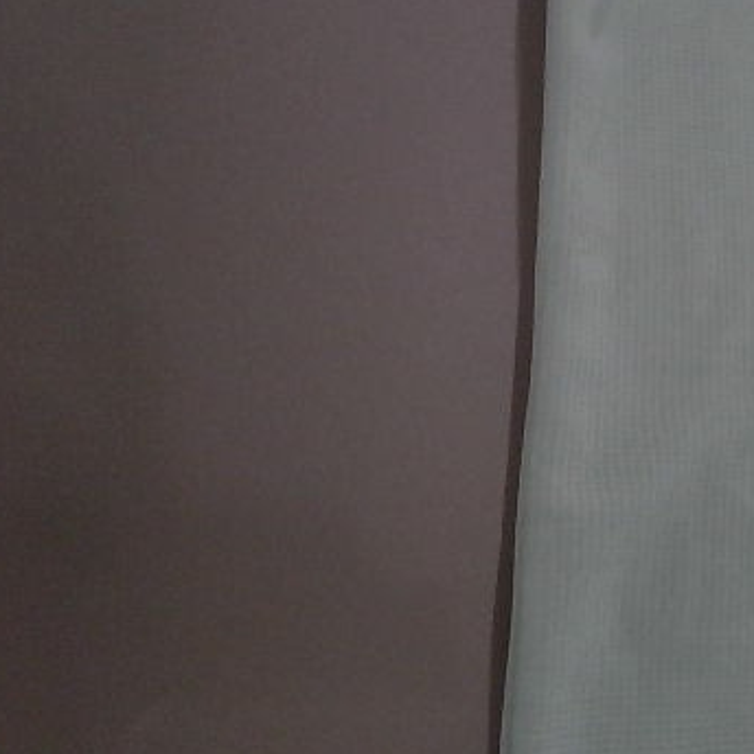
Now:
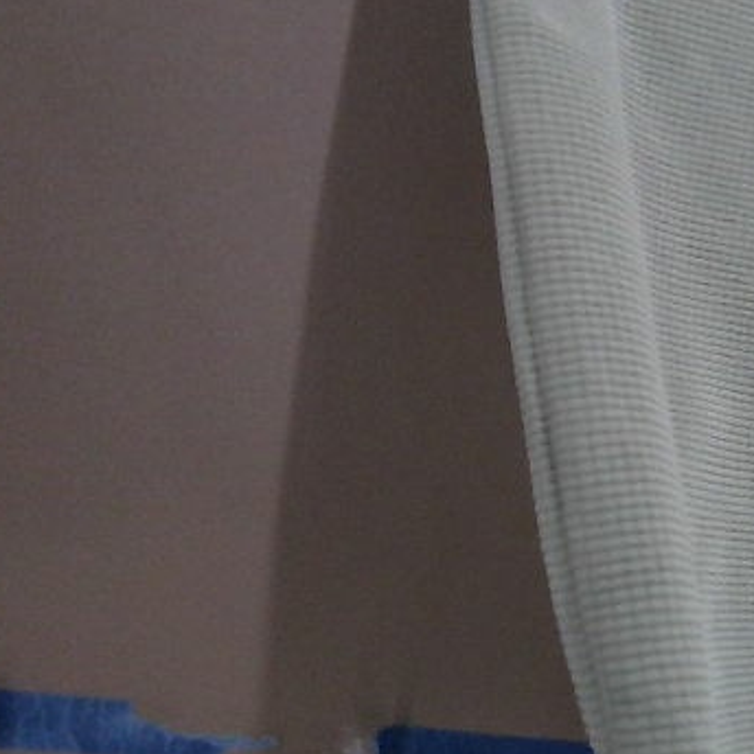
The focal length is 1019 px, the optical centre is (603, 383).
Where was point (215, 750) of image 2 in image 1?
out of view
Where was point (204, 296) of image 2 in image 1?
[399, 713]
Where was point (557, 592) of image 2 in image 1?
out of view
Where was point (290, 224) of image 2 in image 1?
[463, 637]
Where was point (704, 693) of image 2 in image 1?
out of view
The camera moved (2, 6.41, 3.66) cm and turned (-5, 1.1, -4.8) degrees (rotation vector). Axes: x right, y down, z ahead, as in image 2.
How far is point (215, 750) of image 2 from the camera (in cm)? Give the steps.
Match in image 1: out of view, so can't triangulate
Depth by eye ≈ 18.4 cm
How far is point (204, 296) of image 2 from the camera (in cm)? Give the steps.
Match in image 1: (399, 713)
Lens distortion: small
Without the rotation = (399, 713) rotated by (5, -1.1, 4.8) degrees = (361, 600)
Disparity in y = 600 − 296 = 304 px
Pixels from centre = 600 − 383 = 217 px
Depth = (focal length × move down − pixels from centre × move ahead) / disparity = (1019 × 6.41 − 217 × 3.66) / 304 = (6531.79 − 794.22) / 304 = 5737.57 / 304 = 18.9 cm
